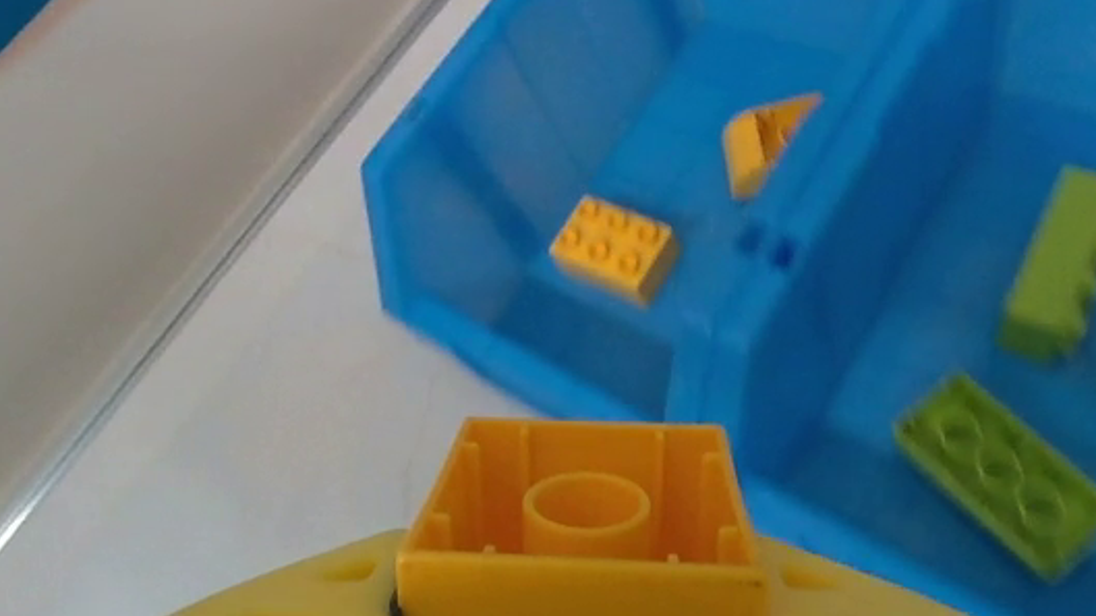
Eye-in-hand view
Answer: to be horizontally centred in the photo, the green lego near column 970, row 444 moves left.
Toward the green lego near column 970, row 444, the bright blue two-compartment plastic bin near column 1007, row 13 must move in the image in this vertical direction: down.
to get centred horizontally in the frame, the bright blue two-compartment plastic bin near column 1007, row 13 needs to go left.
